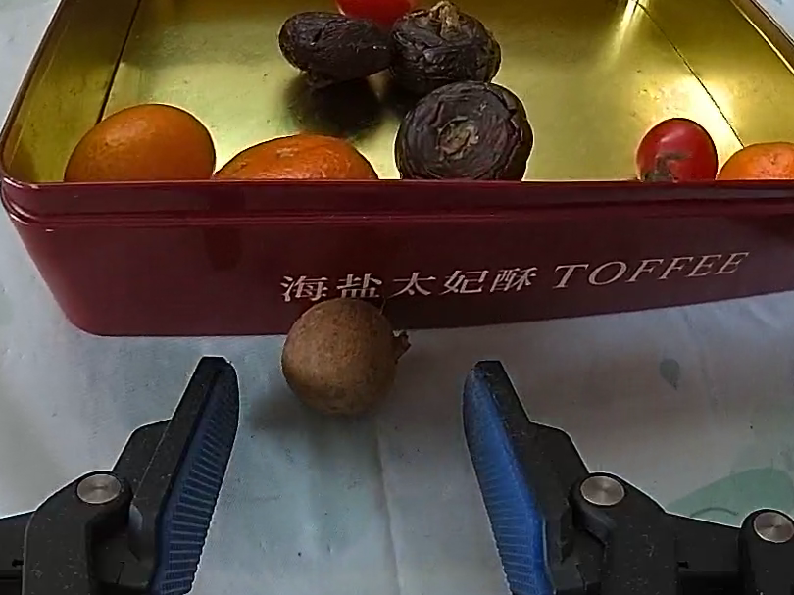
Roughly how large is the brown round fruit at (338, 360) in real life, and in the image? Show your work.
Physical size ≈ 2.4 cm
Endpoints: (314, 409), (367, 303)
Size in pixels = √((367 − 314)² + (409 − 303)²) = 119 px
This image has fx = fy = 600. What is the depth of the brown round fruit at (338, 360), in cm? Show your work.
Depth = focal length × physical size ÷ size in pixels = 600 × 2.4 ÷ 119 = 12.1 cm
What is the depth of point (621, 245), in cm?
12.5
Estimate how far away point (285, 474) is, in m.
0.12
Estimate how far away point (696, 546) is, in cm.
6.4
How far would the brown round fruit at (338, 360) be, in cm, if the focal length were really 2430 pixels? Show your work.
Depth = focal length × physical size ÷ size in pixels = 2430 × 2.4 ÷ 119 = 49.0 cm
